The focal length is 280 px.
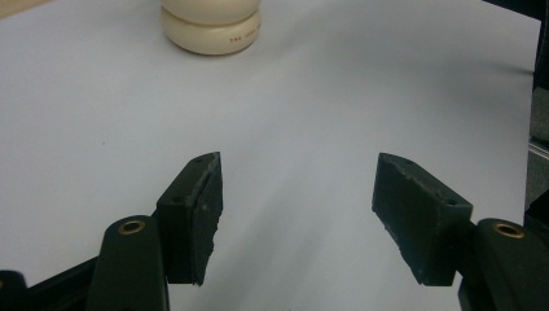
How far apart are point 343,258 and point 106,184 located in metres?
0.170

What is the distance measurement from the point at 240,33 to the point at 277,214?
178 mm

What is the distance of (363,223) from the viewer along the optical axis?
0.201m

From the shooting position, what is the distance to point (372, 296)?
174mm

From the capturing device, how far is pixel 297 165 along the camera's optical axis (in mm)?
223

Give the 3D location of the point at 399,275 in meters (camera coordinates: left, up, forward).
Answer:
(-0.082, -0.078, 0.183)

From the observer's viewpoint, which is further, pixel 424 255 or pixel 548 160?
pixel 548 160

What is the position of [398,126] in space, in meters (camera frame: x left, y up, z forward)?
(-0.114, 0.027, 0.260)

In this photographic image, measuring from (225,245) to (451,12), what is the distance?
1.468ft

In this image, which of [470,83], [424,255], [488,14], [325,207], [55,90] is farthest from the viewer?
[488,14]

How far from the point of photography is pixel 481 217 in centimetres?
21.5

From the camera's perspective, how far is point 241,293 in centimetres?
16.6

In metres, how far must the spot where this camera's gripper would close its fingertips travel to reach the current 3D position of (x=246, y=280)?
0.093

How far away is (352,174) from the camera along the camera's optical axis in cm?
22.4

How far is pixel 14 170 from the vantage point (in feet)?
0.636

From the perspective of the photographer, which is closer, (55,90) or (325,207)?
(325,207)

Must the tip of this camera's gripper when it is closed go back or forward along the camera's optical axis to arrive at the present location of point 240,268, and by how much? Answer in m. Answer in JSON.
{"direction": "forward", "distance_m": 0.061}

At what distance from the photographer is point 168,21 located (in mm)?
263

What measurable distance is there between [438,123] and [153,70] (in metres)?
0.276

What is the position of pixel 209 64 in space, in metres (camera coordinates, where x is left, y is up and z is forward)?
(0.065, 0.091, 0.279)

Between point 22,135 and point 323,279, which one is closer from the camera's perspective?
point 323,279

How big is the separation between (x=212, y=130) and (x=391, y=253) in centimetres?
16.3

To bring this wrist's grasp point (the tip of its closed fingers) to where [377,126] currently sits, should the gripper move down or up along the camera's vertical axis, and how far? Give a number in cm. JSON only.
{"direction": "up", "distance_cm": 3.4}

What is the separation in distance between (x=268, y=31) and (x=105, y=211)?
0.818 ft

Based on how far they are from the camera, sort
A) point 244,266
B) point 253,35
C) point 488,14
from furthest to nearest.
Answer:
point 488,14, point 253,35, point 244,266

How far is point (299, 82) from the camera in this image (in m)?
0.279

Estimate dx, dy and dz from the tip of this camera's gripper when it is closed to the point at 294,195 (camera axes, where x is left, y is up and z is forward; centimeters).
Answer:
(-0.5, -2.2, 9.4)
